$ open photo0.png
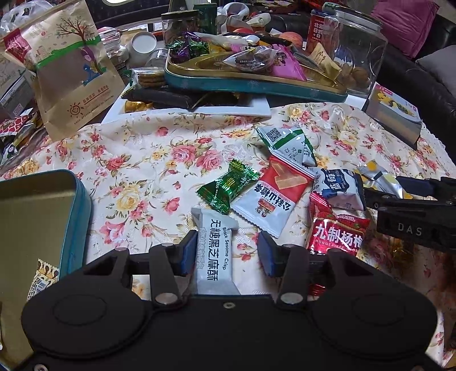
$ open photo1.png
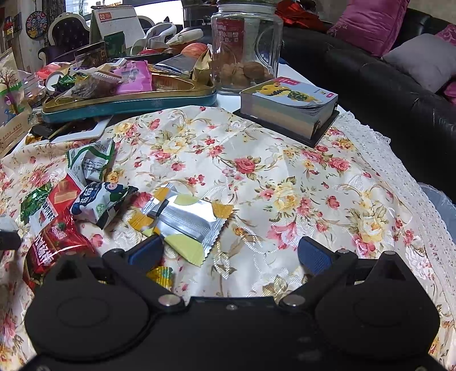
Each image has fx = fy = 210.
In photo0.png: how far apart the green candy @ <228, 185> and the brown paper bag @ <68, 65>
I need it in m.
Best guess: 0.290m.

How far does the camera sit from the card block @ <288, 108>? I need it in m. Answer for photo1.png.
0.247m.

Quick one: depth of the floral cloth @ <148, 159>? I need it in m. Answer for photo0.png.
Roughly 0.221m from the viewpoint.

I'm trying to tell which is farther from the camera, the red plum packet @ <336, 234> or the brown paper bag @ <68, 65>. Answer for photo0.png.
That would be the brown paper bag.

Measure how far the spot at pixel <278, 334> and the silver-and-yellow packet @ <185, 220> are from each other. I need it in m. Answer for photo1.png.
Looks like 0.126m.

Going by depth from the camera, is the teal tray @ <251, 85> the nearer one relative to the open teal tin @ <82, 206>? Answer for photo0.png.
no

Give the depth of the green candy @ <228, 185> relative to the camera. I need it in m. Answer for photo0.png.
Roughly 0.187m.

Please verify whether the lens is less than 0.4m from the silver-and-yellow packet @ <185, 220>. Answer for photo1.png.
yes

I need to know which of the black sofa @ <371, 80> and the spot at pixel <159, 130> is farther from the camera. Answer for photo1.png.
The black sofa @ <371, 80>.

